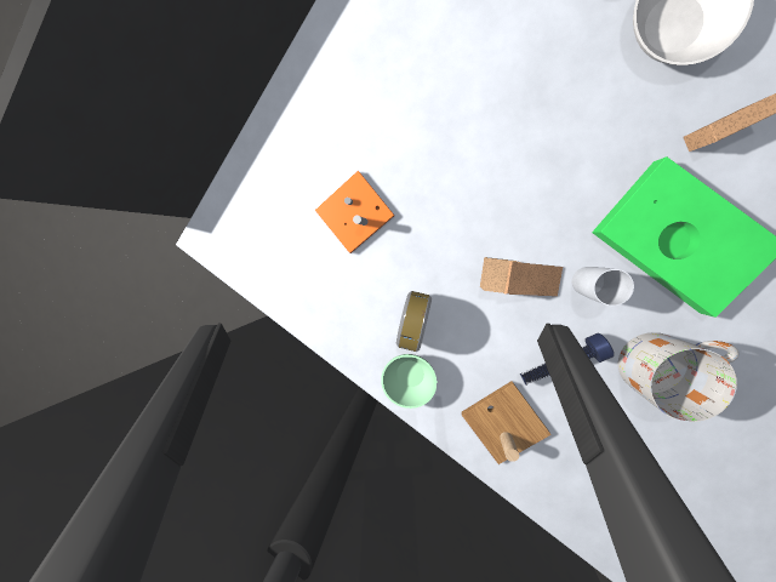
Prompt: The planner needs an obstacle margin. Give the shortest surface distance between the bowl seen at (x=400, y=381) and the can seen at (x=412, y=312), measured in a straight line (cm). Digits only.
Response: 1.1

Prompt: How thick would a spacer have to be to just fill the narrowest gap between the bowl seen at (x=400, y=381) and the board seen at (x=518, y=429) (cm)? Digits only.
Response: 6.3

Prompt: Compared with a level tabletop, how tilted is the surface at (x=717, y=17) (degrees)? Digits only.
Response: 41

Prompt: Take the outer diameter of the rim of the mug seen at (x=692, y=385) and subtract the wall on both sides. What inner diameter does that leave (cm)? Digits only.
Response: 9.2

